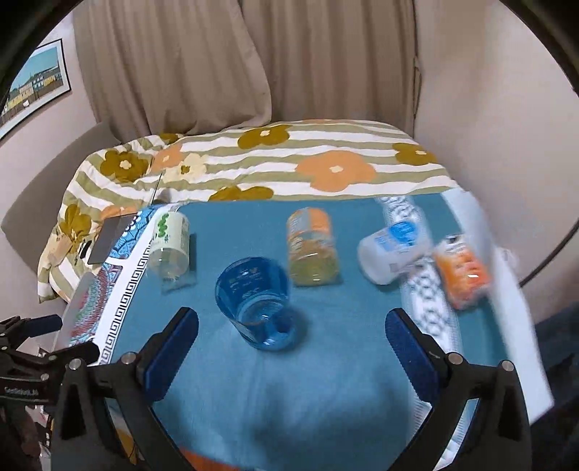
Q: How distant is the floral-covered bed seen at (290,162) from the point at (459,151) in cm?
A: 79.5 centimetres
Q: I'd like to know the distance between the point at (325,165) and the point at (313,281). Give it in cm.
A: 64.1 centimetres
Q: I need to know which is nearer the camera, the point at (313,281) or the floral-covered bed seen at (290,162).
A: The point at (313,281)
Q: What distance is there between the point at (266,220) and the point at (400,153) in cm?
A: 77.9 centimetres
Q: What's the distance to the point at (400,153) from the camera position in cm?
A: 81.4 centimetres
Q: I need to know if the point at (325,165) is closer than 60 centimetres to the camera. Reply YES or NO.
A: NO
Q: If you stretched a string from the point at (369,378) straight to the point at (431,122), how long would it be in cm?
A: 129.1 centimetres
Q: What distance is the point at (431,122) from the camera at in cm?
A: 89.4 centimetres
